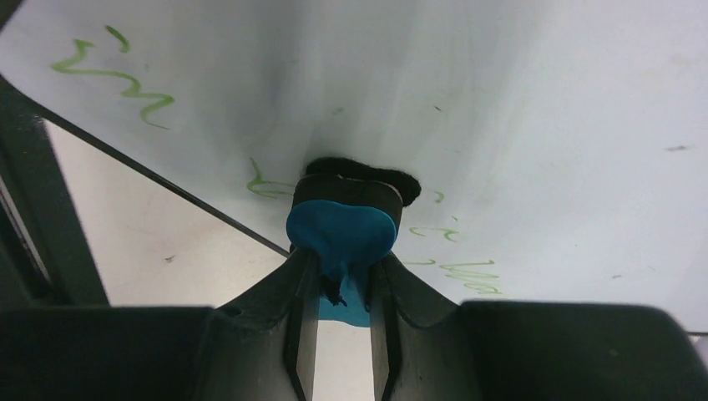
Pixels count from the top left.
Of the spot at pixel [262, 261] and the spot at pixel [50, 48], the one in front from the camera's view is the spot at pixel [50, 48].
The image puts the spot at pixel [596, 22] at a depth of 6.8 cm.
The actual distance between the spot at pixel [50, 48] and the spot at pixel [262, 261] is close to 15.7 cm.
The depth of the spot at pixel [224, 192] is 14.4 cm.
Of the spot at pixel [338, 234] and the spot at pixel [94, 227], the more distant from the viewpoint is the spot at pixel [94, 227].
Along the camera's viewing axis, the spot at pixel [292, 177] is 12.8 cm out.
